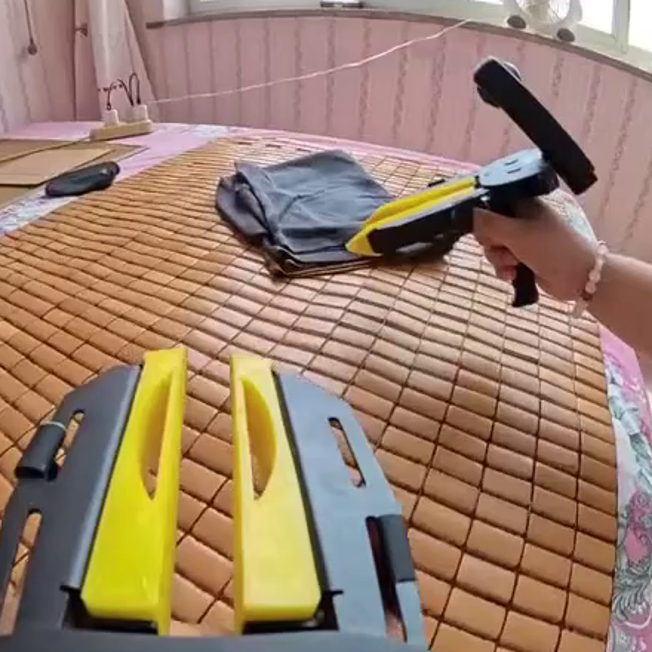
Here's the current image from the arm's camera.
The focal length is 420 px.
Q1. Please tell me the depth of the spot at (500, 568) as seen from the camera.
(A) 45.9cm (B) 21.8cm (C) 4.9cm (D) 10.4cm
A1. (B)

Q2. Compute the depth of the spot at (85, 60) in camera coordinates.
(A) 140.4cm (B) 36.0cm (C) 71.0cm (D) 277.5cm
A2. (A)

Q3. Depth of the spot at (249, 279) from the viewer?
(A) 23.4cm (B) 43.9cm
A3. (B)

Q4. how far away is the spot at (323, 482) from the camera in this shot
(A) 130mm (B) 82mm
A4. (B)

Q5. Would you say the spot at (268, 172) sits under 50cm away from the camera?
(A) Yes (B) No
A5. (B)

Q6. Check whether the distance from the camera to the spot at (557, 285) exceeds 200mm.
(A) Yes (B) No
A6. (A)

